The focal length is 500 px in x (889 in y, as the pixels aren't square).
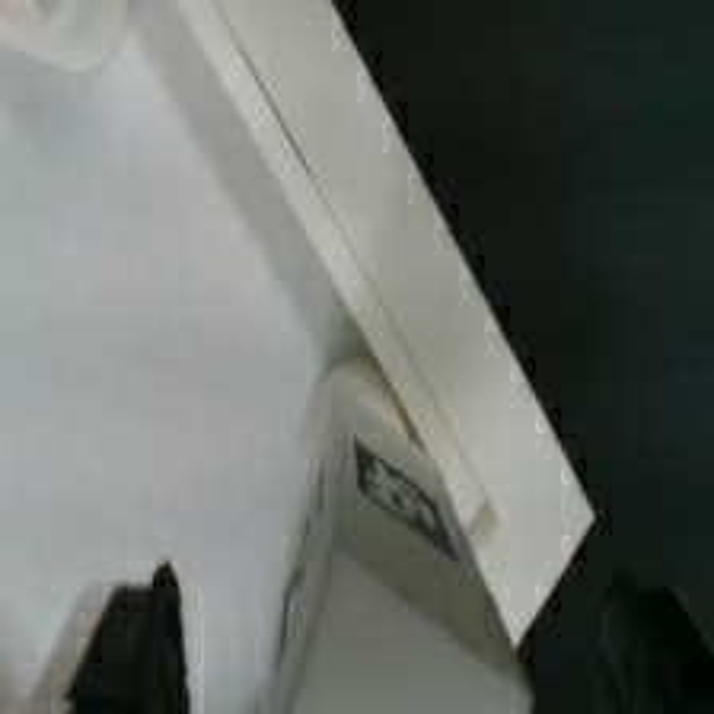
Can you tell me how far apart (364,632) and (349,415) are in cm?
5.3

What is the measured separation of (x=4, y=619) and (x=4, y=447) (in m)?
0.033

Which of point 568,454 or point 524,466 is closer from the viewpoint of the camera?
point 524,466

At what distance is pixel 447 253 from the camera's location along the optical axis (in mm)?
130

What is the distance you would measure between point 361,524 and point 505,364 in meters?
0.068

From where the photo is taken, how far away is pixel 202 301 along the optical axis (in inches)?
6.05

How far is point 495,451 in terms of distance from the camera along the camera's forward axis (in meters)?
0.138

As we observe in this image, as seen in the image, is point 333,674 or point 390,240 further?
point 390,240

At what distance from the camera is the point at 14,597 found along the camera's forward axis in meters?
0.160

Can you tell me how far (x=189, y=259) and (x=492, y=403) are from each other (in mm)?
92

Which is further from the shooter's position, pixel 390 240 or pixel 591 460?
pixel 591 460

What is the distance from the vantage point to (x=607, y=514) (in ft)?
0.564

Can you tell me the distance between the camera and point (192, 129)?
0.486ft

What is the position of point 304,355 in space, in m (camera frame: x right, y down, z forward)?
(-0.018, 0.001, 0.158)

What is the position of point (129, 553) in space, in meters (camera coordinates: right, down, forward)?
(-0.074, 0.036, 0.161)

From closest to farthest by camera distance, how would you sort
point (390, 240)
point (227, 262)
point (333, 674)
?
point (333, 674) → point (390, 240) → point (227, 262)

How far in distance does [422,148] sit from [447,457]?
54 millimetres

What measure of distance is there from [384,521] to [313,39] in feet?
0.233

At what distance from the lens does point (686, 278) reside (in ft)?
0.538

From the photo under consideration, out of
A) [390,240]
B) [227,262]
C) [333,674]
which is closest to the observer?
[333,674]

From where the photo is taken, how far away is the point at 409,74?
15.2 centimetres

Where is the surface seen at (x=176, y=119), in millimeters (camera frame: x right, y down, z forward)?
(-54, -38, 148)

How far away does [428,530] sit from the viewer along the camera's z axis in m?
0.096
